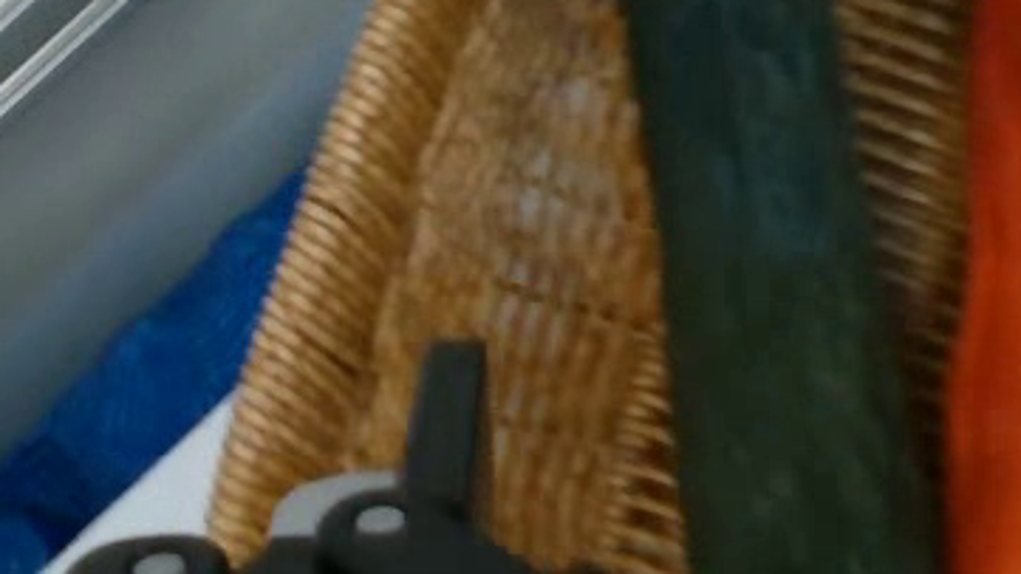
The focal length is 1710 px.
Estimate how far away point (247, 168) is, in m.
0.602
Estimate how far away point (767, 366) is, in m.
0.258
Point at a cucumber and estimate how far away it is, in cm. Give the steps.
Pixel: (804, 487)
Edge pixels: (629, 52), (833, 24)
Size in pixels = √((833 − 629)² + (52 − 24)²) = 206 px
True size ≈ 3.3 cm
Depth = focal length × true size / size in pixels = 1710 × 3.3 / 206 = 27.4 cm
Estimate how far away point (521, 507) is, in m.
0.304
